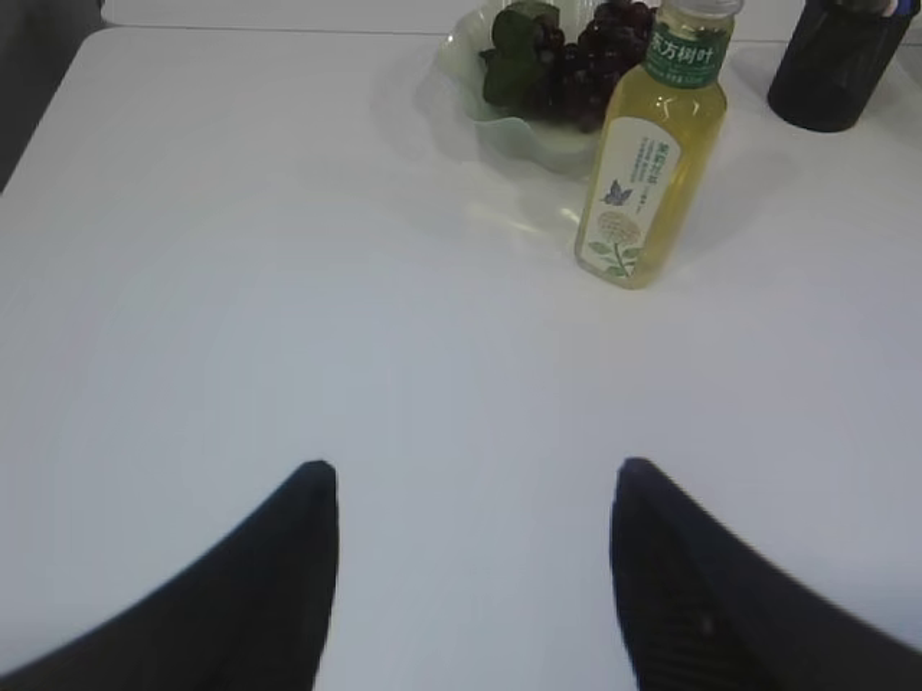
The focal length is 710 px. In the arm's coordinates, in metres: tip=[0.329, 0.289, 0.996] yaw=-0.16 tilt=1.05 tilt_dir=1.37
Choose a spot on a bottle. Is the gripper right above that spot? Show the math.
Bottle: pixel (664, 118)
Spot straight below the gripper: below the image
Error right in the image ≈ 0.110 m
Error up in the image ≈ 0.270 m
Image right, in the arm's axes = (cos(yaw), sin(yaw)) = (cos(-0.16), sin(-0.16)) = (0.987, -0.159)
Image up, in the arm's axes = (-sin(yaw), cos(yaw)) = (0.159, 0.987)
Move = error right * image right + error up * image up = 0.110 * (0.987, -0.159) + 0.270 * (0.159, 0.987) = (0.151, 0.249) m
New position = tip + move = (0.329, 0.289) + (0.151, 0.249) = (0.480, 0.538) m
Length of the move = sqrt(0.151^2 + 0.249^2) = 0.291 m
Lined up (within 0.02 m)? 0.291 >= 0.02, so no
